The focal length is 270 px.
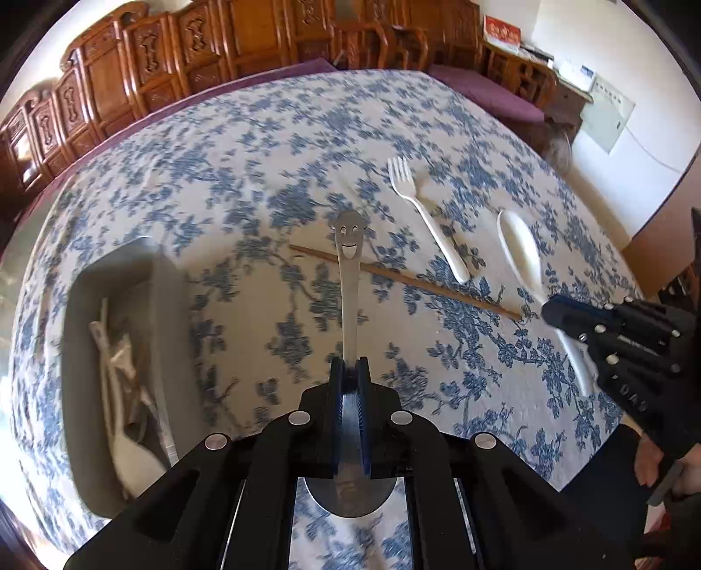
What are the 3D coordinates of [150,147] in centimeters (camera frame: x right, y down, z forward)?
(-36.8, -27.9, 33.6)

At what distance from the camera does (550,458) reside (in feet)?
0.467

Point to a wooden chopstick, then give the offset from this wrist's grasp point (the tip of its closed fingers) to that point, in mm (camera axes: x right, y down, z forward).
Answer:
(416,283), offset (53, -47, 80)

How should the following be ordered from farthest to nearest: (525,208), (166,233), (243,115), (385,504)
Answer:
(243,115) → (525,208) → (166,233) → (385,504)

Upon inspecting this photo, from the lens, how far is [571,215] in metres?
0.268

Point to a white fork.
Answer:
[427, 215]

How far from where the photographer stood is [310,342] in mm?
188

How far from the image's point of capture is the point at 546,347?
18.6 centimetres

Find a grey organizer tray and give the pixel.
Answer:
(79, 351)

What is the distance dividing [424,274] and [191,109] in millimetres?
594

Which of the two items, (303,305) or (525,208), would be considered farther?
(525,208)

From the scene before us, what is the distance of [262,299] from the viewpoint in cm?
20.2

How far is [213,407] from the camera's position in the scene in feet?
0.535

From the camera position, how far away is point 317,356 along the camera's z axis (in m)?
0.183

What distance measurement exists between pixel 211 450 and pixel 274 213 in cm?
22.2

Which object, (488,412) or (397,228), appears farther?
(397,228)

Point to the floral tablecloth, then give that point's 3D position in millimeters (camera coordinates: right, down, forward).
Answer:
(263, 154), at (-109, -181, 292)

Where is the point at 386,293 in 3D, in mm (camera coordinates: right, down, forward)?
(28, -4, 207)

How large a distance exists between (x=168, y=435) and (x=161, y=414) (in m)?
0.012

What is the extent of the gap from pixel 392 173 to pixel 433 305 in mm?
157

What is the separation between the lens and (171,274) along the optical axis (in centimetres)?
17.6

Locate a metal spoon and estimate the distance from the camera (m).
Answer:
[349,272], 0.145 m
